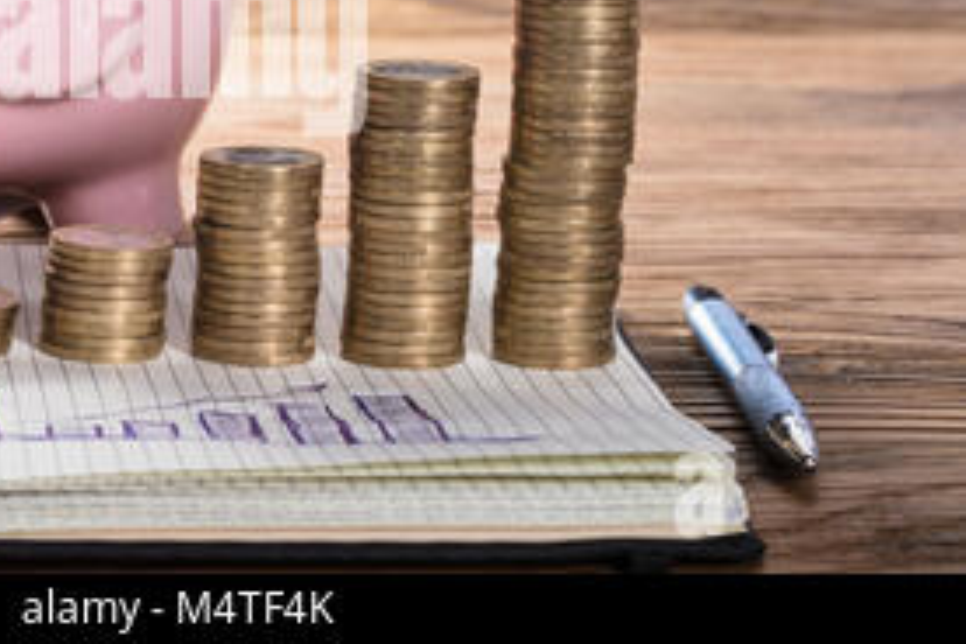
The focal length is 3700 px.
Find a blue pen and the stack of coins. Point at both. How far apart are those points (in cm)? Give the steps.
Blue pen: pixel (754, 379), depth ≈ 68.1 cm
Stack of coins: pixel (568, 159), depth ≈ 68.3 cm
Gap across the image ≈ 5.3 cm
Depth gap = 68.3 - 68.1 = 0.2 cm
Straight-line distance = sqrt(gap across the image^2 + depth gap^2) = sqrt(5.3^2 + 0.2^2) = 5.3 cm
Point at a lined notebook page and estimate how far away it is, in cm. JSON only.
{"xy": [239, 400], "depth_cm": 66.3}
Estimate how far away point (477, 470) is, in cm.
61.9
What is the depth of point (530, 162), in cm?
68.8
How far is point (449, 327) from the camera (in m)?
0.690
